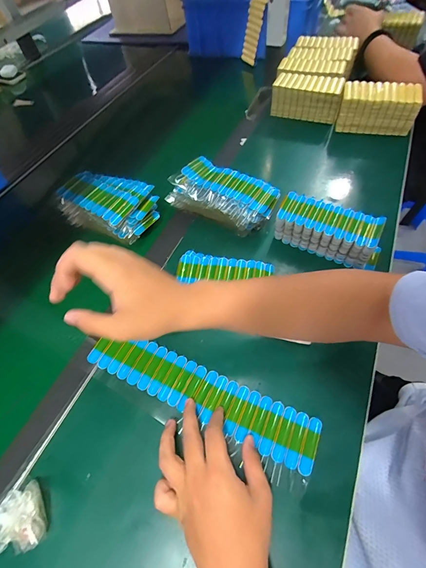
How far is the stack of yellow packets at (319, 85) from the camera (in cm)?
74.4
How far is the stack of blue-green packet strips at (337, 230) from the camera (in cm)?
47.6
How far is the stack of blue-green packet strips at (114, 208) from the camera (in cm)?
52.9
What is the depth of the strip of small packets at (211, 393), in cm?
37.5
